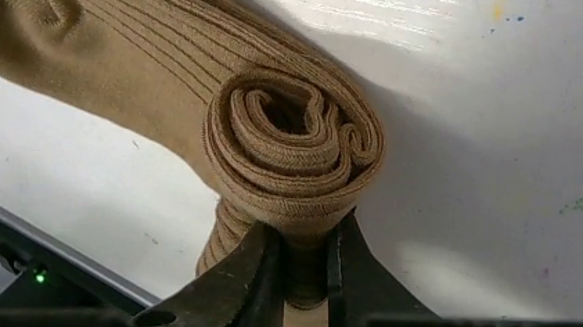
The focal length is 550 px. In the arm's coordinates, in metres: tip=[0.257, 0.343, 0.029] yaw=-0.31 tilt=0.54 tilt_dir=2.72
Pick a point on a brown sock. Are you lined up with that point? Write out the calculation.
Brown sock: at (89, 22)
Spot straight below the gripper: (343, 172)
Gap right in the picture ≈ -0.074 m
Gap up in the picture ≈ 0.035 m
Picture right, in the arm's axes = (cos(yaw), sin(yaw)) = (cos(-0.31), sin(-0.31)) = (0.952, -0.305)
Picture up, in the arm's axes = (-sin(yaw), cos(yaw)) = (0.305, 0.952)
Move = gap right × picture right + gap up × picture up = -0.074 × (0.952, -0.305) + 0.035 × (0.305, 0.952) = (-0.060, 0.056) m
New position = tip + move = (0.257, 0.343) + (-0.060, 0.056) = (0.197, 0.399) m
Length of the move = √((-0.060)² + 0.056²) = 0.082 m
Lined up (within 0.02 m)? 0.082 ≥ 0.02, so no
